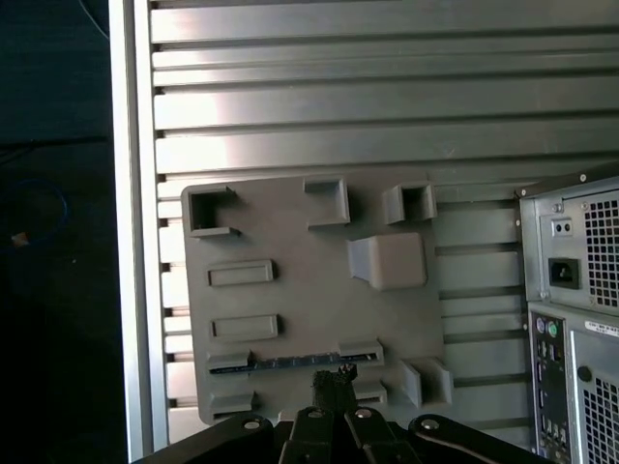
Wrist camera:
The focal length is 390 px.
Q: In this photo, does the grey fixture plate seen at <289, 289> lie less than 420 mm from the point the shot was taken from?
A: Yes.
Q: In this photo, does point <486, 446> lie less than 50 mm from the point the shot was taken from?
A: No.
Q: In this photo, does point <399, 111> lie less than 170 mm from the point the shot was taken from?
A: No.
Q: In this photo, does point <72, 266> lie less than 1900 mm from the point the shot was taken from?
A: Yes.
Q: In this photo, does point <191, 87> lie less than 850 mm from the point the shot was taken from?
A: Yes.
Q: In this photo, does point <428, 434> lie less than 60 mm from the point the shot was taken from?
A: No.
